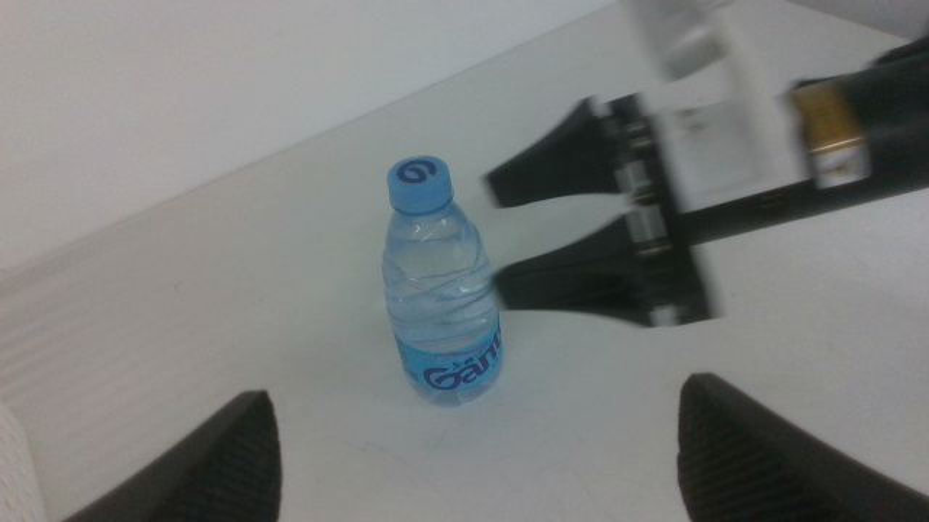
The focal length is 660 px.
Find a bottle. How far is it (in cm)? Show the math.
Location: (440, 297)
Edge pixels: (385, 290), (490, 271)
Size in the image = sqrt((490 - 385)^2 + (290 - 271)^2) = 107 px
Actual size: about 6.0 cm
Distance from the camera = focal length * actual size / size in the image = 660 * 6.0 / 107 = 37.0 cm
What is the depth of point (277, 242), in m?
0.566
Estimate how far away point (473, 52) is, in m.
0.712
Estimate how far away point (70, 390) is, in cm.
47.3
